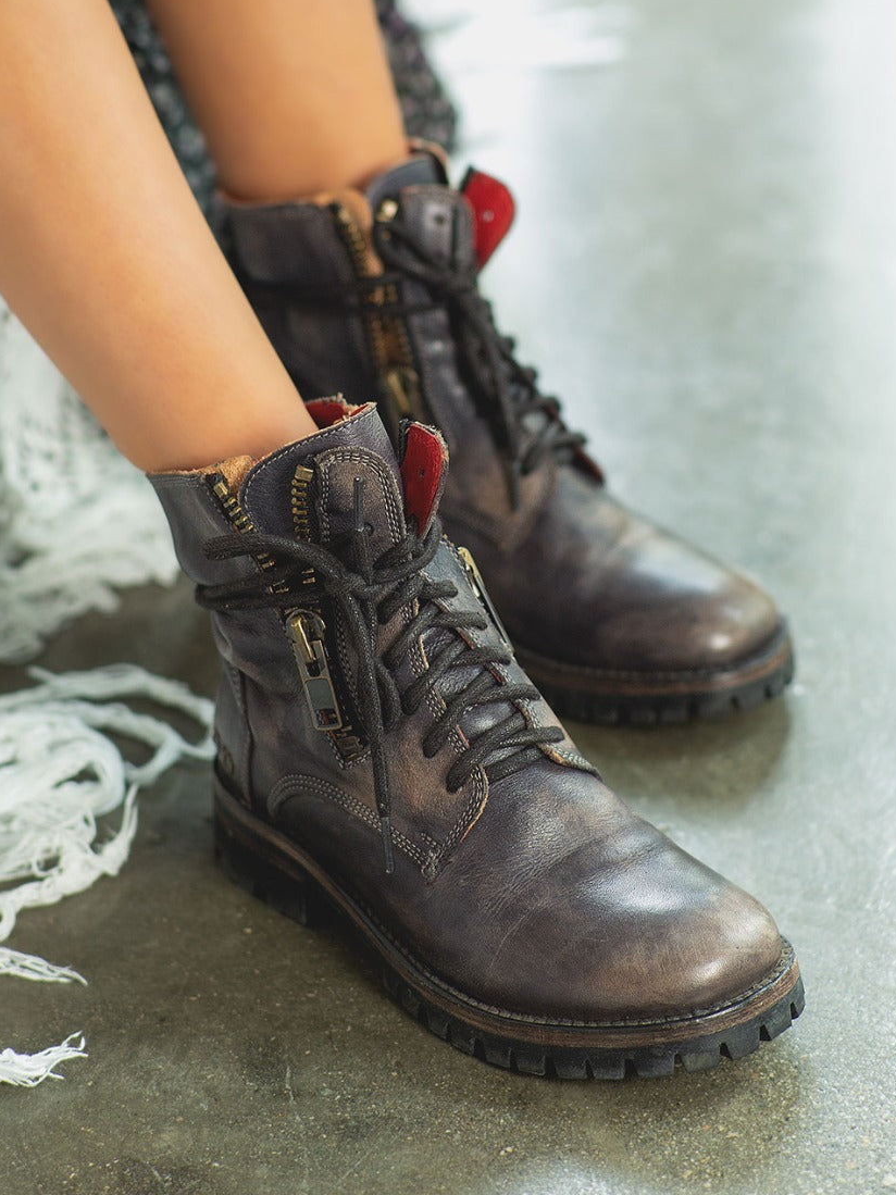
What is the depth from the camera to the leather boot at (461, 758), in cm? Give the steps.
Edges: (223, 461), (647, 1076)
Real size across the line of sight: about 30.7 cm
Size in the image = sqrt((647 - 223)^2 + (1076 - 461)^2) = 747 px
Focal length: about 3250 px
Distance = focal length * real size / size in the image = 3250 * 30.7 / 747 = 133.6 cm
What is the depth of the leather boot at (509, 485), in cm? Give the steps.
Edges: (304, 201), (696, 719)
Real size across the line of sight: about 30.4 cm
Size in the image = sqrt((696 - 304)^2 + (719 - 201)^2) = 650 px
Distance = focal length * real size / size in the image = 3250 * 30.4 / 650 = 152.0 cm
